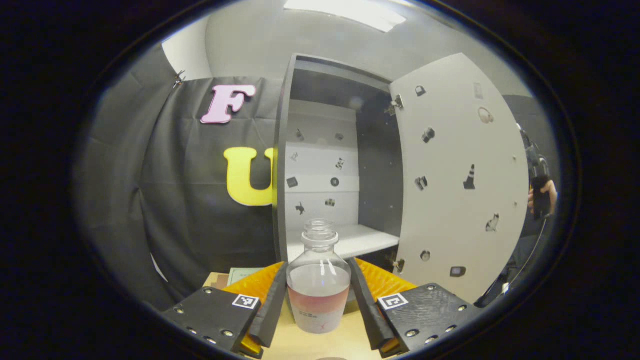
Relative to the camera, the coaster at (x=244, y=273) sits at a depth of 528 millimeters.
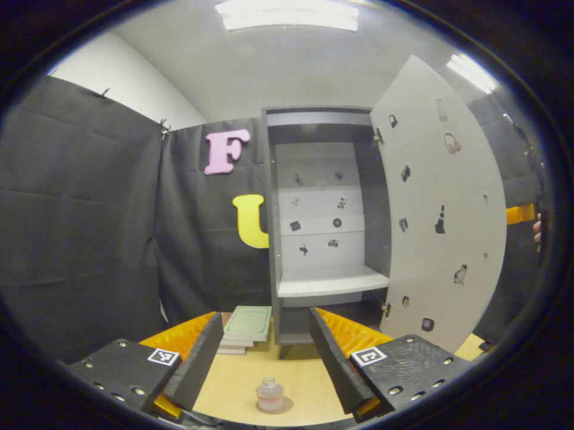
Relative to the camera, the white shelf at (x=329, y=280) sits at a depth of 612 millimeters.
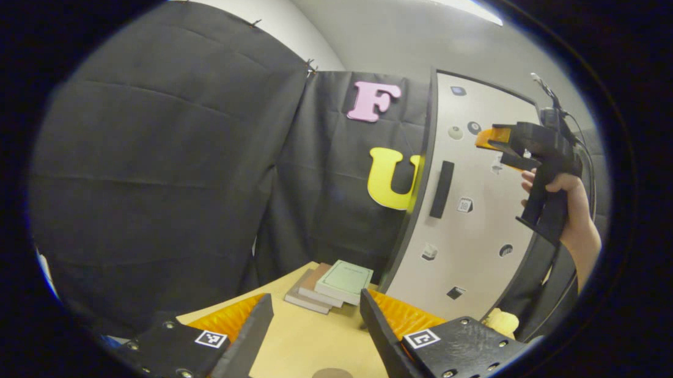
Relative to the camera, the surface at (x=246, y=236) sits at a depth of 960 millimeters.
